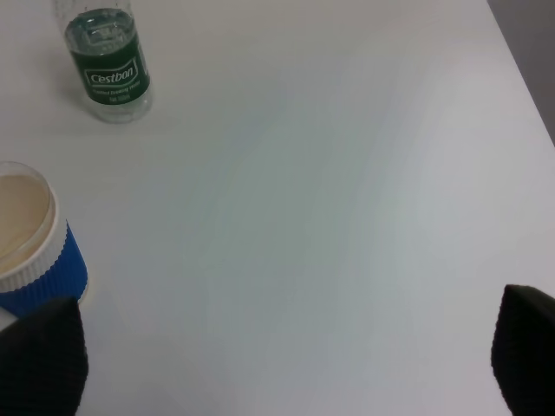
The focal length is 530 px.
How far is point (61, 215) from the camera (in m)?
0.305
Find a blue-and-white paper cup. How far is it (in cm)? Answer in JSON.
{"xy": [35, 251], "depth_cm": 28.8}
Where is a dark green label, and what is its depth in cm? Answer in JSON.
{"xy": [108, 59], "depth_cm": 41.0}
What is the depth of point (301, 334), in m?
0.345
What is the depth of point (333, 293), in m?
0.365
